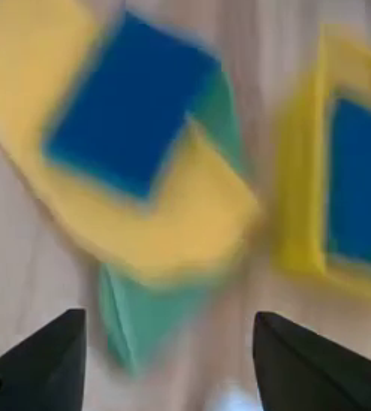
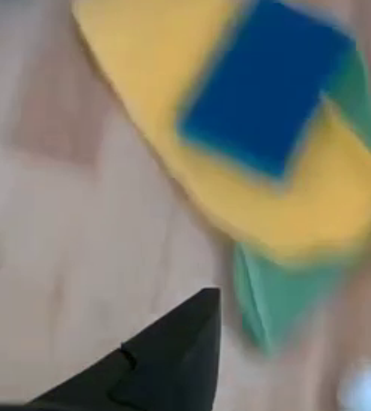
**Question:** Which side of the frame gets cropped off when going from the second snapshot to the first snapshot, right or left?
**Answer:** Left.

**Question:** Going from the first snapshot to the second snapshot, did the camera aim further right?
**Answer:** No.

